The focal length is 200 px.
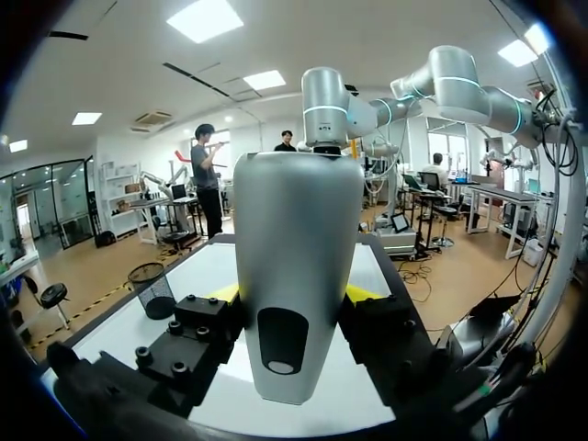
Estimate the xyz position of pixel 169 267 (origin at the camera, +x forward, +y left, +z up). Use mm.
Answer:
(507, 393, -169)

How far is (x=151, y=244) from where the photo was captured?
288.3cm

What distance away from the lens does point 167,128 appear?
3.83 metres

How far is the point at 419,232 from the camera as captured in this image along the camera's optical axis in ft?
6.19

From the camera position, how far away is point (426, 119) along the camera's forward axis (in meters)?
4.15

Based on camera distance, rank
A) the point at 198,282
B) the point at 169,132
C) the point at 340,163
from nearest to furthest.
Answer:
the point at 340,163, the point at 198,282, the point at 169,132

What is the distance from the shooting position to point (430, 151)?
171.97 inches

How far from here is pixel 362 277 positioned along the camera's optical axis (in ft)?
1.40

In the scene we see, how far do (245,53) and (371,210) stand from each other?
373.9 cm

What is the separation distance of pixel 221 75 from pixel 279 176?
327.8cm

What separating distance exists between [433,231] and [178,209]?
413.2 cm

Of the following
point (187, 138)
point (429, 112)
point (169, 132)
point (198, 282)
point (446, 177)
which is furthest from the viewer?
point (187, 138)

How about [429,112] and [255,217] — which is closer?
[255,217]

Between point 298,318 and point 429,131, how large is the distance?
6.20 m

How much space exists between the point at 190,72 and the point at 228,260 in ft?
9.32

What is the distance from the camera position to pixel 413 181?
6.328 feet

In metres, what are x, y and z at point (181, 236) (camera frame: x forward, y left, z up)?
(1.797, 1.184, -0.233)

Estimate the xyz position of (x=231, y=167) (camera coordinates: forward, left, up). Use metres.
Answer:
(5.502, 1.880, 1.404)

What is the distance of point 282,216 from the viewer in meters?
0.07

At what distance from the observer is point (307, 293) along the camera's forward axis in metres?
0.08

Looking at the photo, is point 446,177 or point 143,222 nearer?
point 446,177

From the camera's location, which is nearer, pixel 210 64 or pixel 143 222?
pixel 210 64

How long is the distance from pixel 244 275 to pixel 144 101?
3.94 meters
